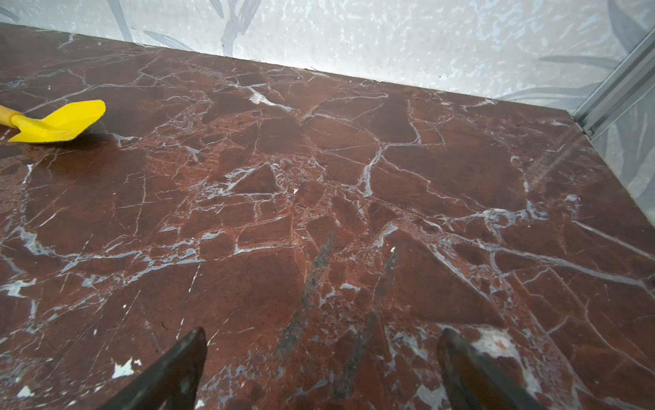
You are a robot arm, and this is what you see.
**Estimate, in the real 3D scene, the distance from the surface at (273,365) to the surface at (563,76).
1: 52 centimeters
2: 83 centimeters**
1

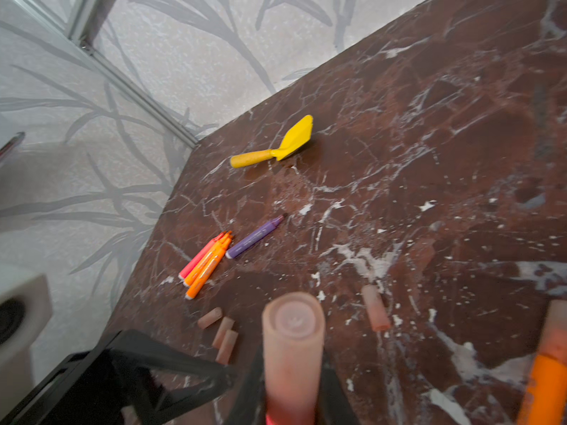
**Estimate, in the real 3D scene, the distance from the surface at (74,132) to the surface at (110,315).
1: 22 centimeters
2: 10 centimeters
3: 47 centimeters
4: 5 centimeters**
3

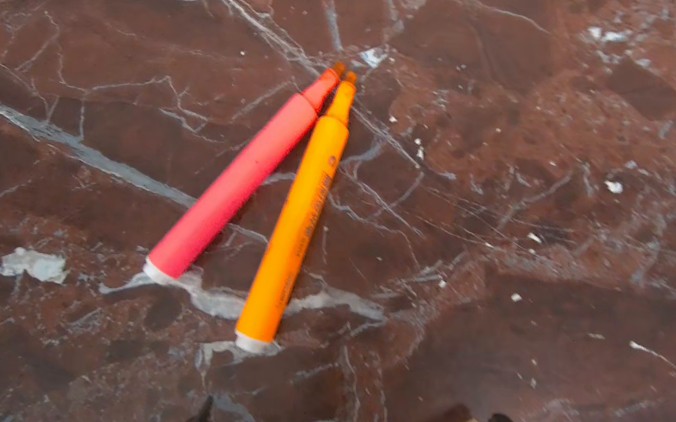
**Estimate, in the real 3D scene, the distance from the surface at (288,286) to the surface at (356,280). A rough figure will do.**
3 centimeters

